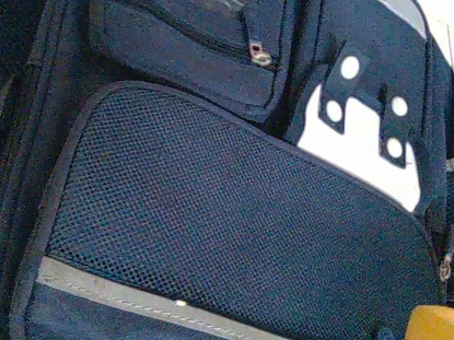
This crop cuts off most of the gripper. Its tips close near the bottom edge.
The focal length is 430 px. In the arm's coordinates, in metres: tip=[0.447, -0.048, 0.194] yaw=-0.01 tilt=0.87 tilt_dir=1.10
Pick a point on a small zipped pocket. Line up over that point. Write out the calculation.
Small zipped pocket: at (187, 15)
Where the gripper would land: (90, 317)
Offset right in the picture ≈ 0.054 m
Offset up in the picture ≈ 0.166 m
Picture right, in the arm's axes = (cos(yaw), sin(yaw)) = (cos(-0.01), sin(-0.01)) = (1.000, -0.010)
Picture up, in the arm's axes = (-sin(yaw), cos(yaw)) = (0.010, 1.000)
Move = offset right × picture right + offset up × picture up = 0.054 × (1.000, -0.010) + 0.166 × (0.010, 1.000) = (0.056, 0.165) m
Goal = tip + move = (0.447, -0.048) + (0.056, 0.165) = (0.503, 0.117) m
Length of the move = √(0.056² + 0.165²) = 0.174 m
Lined up before the move (within 0.02 m)? 0.174 ≥ 0.02, so no
